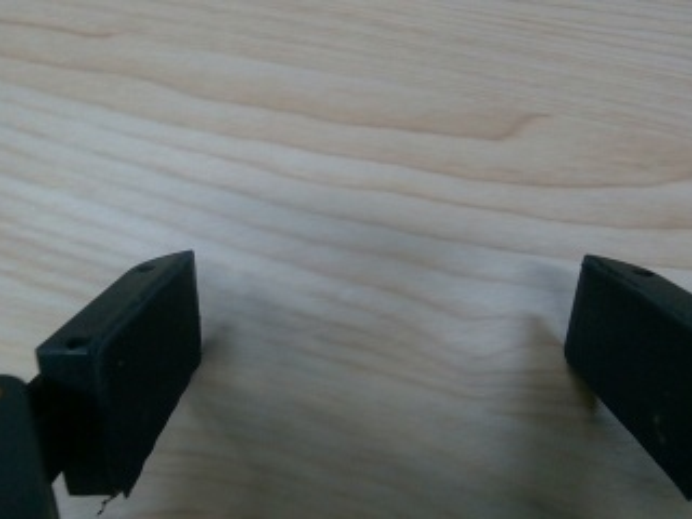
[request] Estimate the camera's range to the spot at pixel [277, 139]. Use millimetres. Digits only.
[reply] 129
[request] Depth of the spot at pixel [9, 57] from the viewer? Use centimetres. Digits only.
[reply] 14.4
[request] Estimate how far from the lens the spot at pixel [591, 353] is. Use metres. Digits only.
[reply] 0.086
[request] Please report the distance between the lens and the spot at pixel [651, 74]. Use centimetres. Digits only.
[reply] 14.2
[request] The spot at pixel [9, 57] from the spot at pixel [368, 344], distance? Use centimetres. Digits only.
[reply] 14.4
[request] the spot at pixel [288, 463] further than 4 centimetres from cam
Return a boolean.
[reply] true
